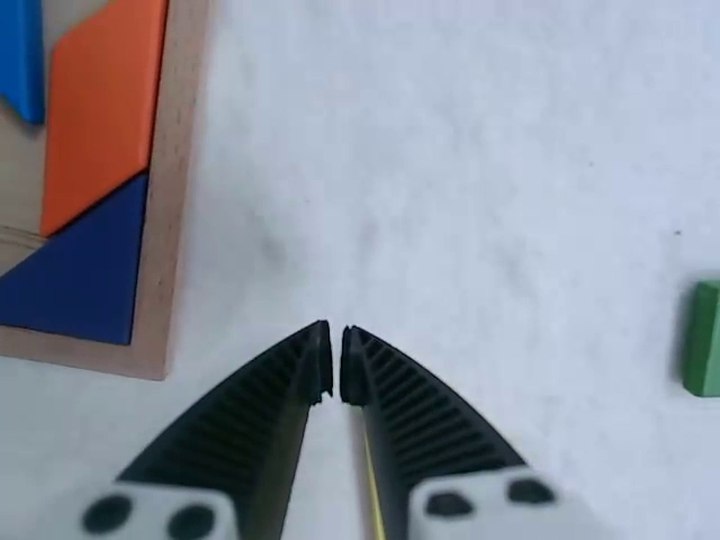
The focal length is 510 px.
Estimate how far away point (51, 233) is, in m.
0.136
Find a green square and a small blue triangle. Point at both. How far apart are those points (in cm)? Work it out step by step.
Green square: at (701, 368), depth ≈ 15.4 cm
Small blue triangle: at (73, 287), depth ≈ 14.0 cm
Offset in the image plane ≈ 18.3 cm
Depth offset = 15.4 - 14.0 = 1.4 cm
Distance = √(offset in the image plane² + depth offset²) = √(18.3² + 1.4²) = 18.4 cm
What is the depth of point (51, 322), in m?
0.142
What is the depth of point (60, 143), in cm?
13.1
